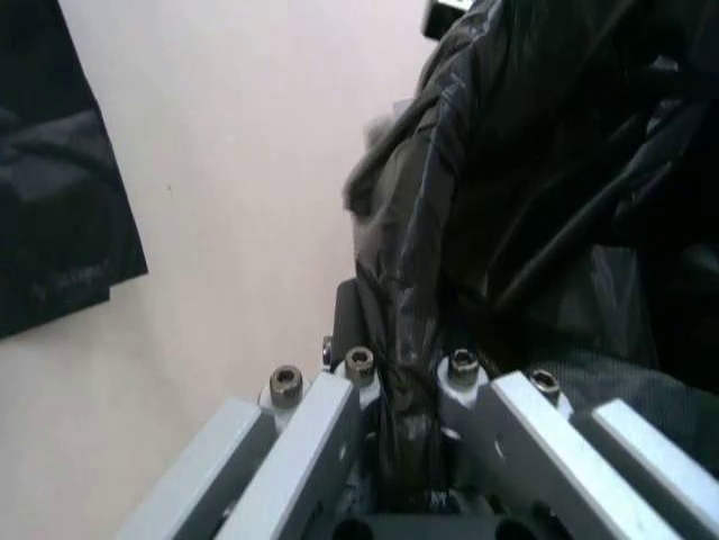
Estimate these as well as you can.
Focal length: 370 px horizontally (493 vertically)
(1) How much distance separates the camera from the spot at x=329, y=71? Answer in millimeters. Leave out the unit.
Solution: 780
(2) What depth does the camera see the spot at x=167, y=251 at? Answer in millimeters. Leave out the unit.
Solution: 463
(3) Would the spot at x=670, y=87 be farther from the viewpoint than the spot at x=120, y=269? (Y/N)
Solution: N
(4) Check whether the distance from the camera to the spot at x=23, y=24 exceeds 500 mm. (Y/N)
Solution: N
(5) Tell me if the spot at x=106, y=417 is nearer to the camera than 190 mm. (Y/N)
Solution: N
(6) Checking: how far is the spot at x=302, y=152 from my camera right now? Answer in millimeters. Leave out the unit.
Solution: 699
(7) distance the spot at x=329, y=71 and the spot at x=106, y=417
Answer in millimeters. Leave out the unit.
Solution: 625
